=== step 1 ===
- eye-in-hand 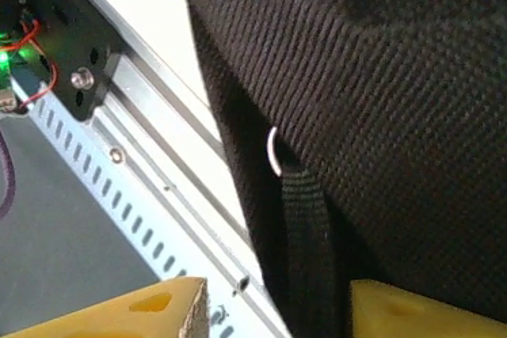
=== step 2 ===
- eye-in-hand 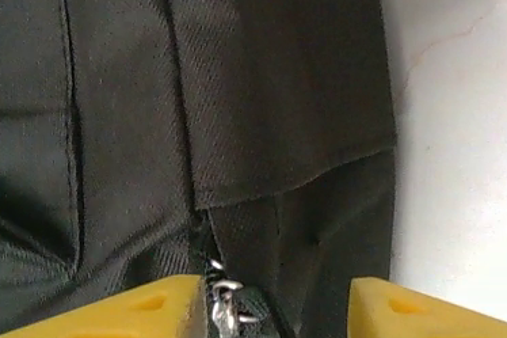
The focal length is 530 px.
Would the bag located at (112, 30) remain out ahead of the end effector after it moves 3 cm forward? yes
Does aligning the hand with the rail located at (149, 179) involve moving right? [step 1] no
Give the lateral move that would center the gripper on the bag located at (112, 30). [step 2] 3.9 cm to the left
